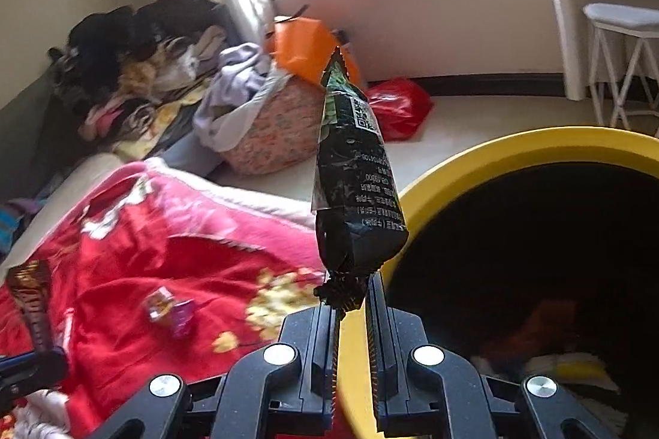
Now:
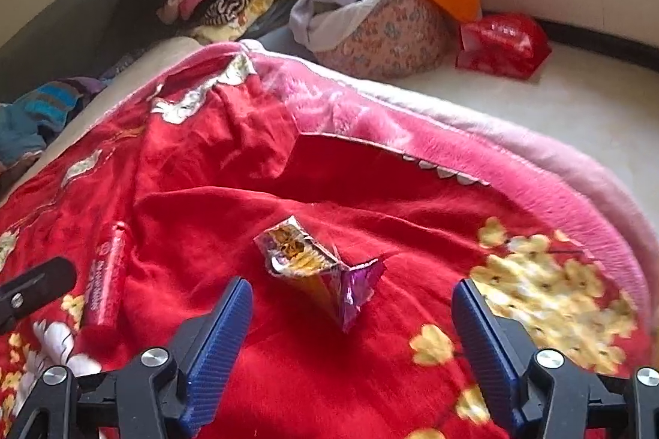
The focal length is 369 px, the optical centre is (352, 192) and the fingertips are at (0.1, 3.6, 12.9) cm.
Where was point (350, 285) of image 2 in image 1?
[178, 313]
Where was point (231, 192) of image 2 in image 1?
[133, 280]
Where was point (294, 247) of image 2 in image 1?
[163, 304]
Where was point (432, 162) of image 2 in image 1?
[238, 242]
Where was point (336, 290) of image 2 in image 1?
[173, 320]
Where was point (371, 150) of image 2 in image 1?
[206, 241]
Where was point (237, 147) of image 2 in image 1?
[136, 251]
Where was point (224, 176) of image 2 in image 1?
[130, 271]
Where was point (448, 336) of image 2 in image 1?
[235, 336]
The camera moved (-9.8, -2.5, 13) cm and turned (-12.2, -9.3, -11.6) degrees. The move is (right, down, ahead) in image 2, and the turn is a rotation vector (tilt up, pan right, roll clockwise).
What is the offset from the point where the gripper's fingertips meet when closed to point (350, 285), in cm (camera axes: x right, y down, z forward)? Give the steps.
Match in image 1: (178, 313)
Lens distortion: too large to triangulate
Depth by eye ≈ 14.5 cm
Right of the camera = (x − centre x) × depth / focal length = (350 − 352) × 14.5 / 369 = -0.1 cm
Down from the camera = (y − centre y) × depth / focal length = (285 − 192) × 14.5 / 369 = 3.7 cm
From the fingertips = (right, down, depth) − fingertips = (-0.1, 3.7, 14.5) − (0.1, 3.6, 12.9) = (-0.2, 0.1, 1.6) cm
If I closed now, would that point be between the fingertips? no
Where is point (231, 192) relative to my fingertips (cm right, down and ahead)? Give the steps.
Match in image 1: (133, 280)
Lens distortion: too large to triangulate
Depth by eye ≈ 24.7 cm
Right of the camera ≈ -8.4 cm
Down from the camera ≈ 0.0 cm
From the fingertips = (right, down, depth) − fingertips = (-8.4, 0.0, 24.7) − (0.1, 3.6, 12.9) = (-8.5, -3.6, 11.8) cm
If I closed now, would that point be between the fingertips? no
